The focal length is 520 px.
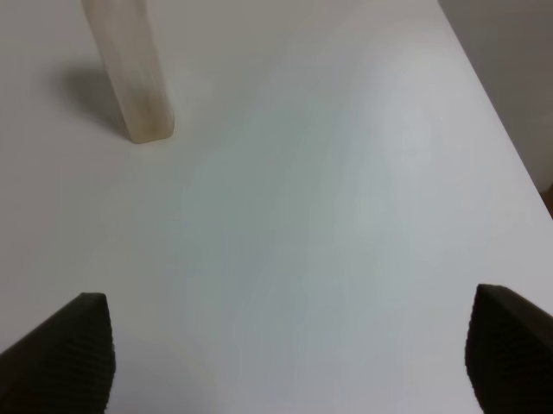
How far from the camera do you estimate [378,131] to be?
1.465 feet

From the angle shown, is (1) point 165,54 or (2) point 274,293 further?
(1) point 165,54

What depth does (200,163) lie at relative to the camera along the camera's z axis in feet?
1.353

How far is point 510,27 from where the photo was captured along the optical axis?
722 millimetres

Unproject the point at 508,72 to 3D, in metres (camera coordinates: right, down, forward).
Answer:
(0.340, -0.201, 0.787)

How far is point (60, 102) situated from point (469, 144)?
0.342 m

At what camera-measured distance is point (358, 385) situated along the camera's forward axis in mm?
312

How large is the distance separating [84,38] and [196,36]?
10.4cm

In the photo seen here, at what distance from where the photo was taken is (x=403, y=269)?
36.4cm

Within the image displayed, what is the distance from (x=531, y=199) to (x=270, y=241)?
8.05 inches

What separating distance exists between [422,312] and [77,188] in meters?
0.258

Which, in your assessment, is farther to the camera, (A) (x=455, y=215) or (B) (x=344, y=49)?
(B) (x=344, y=49)

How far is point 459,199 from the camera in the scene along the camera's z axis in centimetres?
40.4

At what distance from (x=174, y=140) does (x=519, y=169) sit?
0.281 meters

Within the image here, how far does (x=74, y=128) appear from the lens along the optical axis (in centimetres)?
42.4

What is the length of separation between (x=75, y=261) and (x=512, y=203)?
31.9 cm

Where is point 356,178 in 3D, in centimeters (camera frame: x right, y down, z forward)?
(6.1, -2.3, 41.3)

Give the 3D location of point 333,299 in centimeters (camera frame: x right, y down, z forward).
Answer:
(3.7, 6.1, 34.7)

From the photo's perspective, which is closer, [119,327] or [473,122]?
[119,327]

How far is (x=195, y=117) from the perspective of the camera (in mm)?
443

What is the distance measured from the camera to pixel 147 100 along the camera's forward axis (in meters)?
0.402
